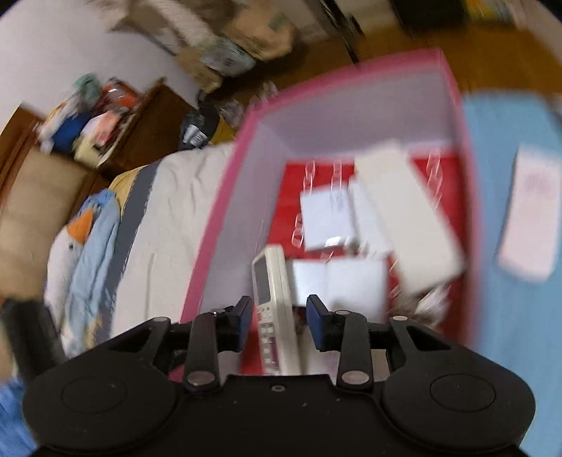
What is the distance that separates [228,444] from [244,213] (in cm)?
24.5

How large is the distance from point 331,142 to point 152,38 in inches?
63.55

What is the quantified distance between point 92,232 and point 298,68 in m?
1.286

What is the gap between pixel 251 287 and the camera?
278 millimetres

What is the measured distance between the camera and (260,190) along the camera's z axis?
0.943ft

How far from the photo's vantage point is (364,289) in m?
0.208

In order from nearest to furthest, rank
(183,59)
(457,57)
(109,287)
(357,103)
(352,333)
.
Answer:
1. (352,333)
2. (357,103)
3. (109,287)
4. (457,57)
5. (183,59)

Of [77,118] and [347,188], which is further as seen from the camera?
[77,118]

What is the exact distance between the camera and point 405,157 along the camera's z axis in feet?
0.758

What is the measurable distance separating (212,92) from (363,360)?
181.4 cm

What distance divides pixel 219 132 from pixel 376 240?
0.884 m

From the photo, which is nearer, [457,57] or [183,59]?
[457,57]

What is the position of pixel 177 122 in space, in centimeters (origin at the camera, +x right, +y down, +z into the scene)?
(-42.8, -52.5, 98.4)

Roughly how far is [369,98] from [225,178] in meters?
0.160

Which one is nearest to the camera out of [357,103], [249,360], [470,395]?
[470,395]

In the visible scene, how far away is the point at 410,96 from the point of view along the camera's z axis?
0.184m

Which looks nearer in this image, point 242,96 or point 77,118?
point 77,118

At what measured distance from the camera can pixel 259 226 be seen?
0.288 meters

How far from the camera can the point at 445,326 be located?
17.3cm

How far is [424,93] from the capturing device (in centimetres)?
17.3

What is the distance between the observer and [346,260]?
22.3 cm

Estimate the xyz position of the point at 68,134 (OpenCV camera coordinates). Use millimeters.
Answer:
(-831, -438, 725)

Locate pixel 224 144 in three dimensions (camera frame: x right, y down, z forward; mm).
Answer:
(-110, -210, 515)
